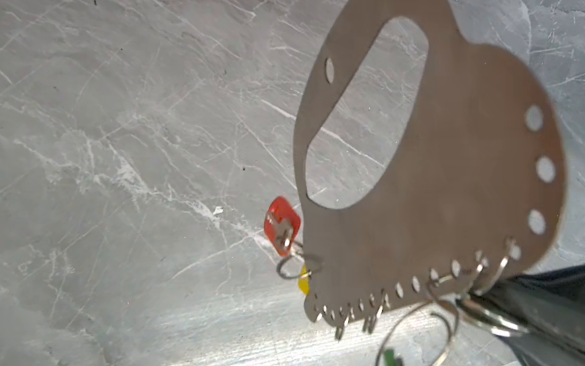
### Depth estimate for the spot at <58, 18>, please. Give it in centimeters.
36cm

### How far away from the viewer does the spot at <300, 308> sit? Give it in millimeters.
413mm

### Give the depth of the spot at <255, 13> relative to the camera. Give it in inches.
15in

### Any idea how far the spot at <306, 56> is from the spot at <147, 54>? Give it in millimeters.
121mm

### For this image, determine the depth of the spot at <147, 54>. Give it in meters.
0.37m

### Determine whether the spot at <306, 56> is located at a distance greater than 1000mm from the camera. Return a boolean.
False

